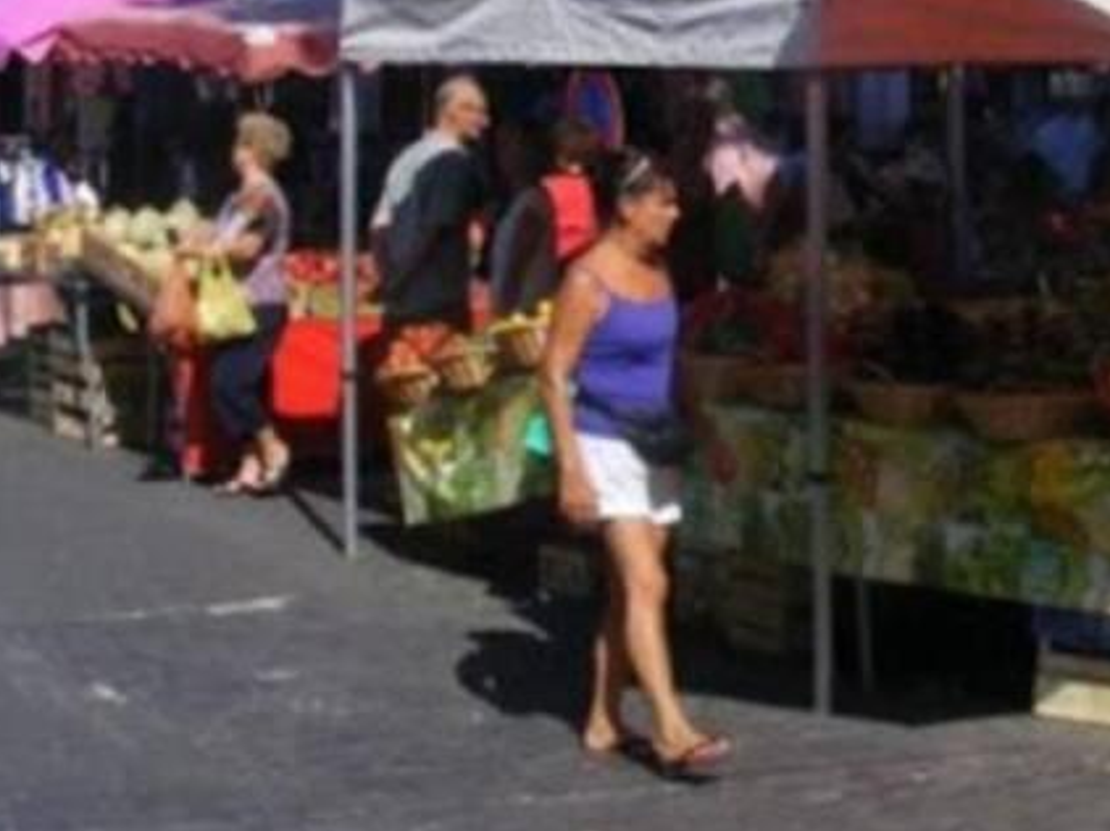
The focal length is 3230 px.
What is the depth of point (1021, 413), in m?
9.086
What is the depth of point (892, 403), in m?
9.391
